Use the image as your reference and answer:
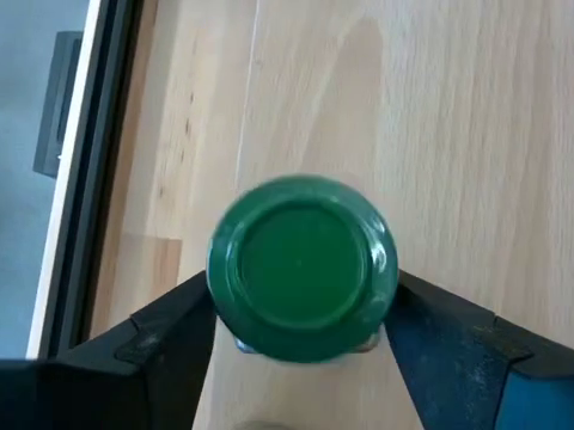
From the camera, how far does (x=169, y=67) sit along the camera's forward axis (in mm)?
262

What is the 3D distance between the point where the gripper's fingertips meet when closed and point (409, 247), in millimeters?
101

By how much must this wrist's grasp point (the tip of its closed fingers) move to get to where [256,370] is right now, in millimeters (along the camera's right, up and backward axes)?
(-19, -58, -81)

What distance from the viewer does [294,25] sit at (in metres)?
0.22

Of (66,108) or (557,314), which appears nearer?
(557,314)

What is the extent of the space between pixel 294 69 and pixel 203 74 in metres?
0.08

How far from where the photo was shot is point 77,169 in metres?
0.25

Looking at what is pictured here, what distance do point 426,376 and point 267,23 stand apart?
20.2 centimetres

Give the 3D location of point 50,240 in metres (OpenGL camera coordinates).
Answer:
(-0.156, -0.017, -0.245)

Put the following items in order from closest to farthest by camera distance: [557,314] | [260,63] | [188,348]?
1. [188,348]
2. [557,314]
3. [260,63]

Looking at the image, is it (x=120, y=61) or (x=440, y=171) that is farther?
(x=120, y=61)

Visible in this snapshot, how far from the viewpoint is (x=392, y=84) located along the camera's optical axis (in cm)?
20.5

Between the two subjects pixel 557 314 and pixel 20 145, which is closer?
pixel 557 314

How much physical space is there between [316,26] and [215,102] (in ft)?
0.27

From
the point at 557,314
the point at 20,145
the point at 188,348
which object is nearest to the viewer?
the point at 188,348

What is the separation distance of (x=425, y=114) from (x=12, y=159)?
1.28m

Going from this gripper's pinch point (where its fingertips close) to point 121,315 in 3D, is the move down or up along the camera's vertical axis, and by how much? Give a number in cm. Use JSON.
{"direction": "down", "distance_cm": 4.5}

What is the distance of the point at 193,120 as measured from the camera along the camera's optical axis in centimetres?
25.6

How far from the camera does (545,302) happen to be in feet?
0.61

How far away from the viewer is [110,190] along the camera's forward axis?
25.4 cm

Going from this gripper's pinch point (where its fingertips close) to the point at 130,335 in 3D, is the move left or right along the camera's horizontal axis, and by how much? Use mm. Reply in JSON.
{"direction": "left", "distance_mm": 31}

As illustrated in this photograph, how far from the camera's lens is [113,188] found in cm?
25.4

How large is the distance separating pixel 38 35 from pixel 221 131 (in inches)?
50.31

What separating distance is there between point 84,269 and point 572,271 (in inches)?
10.63

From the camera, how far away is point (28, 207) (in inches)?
42.92

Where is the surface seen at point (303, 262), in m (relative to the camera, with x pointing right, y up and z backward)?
(0.003, -0.010, -0.080)

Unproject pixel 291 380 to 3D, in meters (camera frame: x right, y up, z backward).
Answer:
(0.002, -0.081, -0.189)
